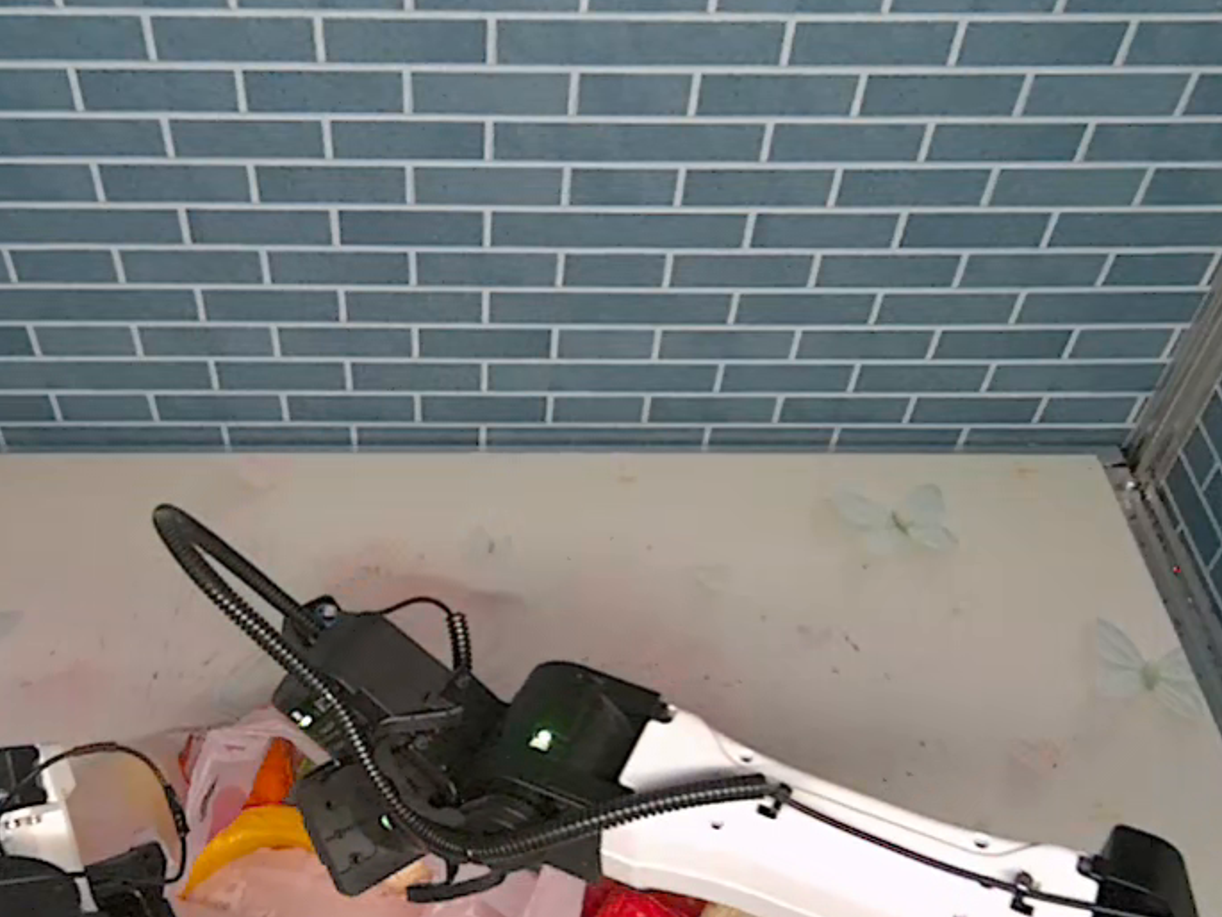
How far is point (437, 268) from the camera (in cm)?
111.3
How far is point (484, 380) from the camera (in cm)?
120.7
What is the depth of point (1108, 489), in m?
1.23
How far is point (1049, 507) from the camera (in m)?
1.23
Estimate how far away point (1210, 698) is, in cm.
108.9
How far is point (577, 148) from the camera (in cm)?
102.0
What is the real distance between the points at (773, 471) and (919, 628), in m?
0.21
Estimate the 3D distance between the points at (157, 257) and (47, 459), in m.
0.24
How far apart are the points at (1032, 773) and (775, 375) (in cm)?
41.3
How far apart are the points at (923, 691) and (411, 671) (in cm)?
63.6
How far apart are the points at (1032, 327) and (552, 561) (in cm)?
47.3
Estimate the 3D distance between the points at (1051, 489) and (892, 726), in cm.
33.5
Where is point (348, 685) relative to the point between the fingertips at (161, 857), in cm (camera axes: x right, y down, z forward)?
12.5, -11.3, -18.5
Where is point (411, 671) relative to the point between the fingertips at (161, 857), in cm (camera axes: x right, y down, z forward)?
15.0, -11.8, -16.5
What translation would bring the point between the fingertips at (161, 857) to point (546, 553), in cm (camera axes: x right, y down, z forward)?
24.1, -17.8, 41.6
